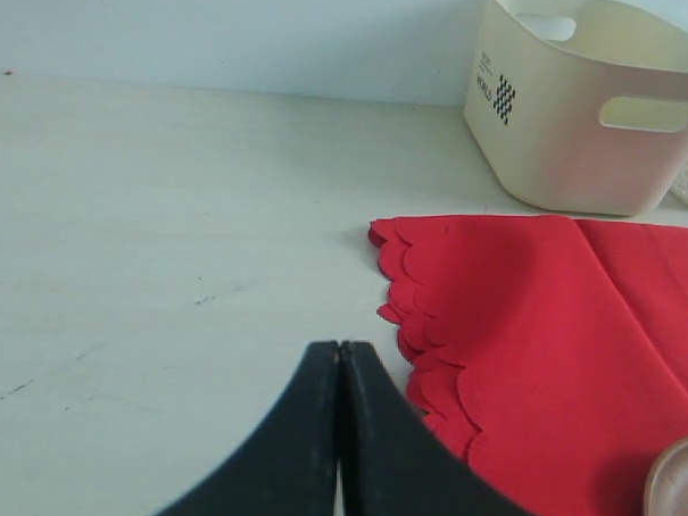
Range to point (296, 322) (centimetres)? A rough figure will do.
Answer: Its depth is about 37 centimetres.
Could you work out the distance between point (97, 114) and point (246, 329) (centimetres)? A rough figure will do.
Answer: Around 34 centimetres.
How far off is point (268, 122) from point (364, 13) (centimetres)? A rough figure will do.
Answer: I get 16 centimetres.
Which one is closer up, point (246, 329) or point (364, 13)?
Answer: Point (246, 329) sits closer.
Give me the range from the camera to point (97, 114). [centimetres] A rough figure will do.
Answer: 56 centimetres.
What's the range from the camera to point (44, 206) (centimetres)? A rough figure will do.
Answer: Looks like 43 centimetres.
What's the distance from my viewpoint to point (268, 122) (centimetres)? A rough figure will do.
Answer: About 59 centimetres from the camera.
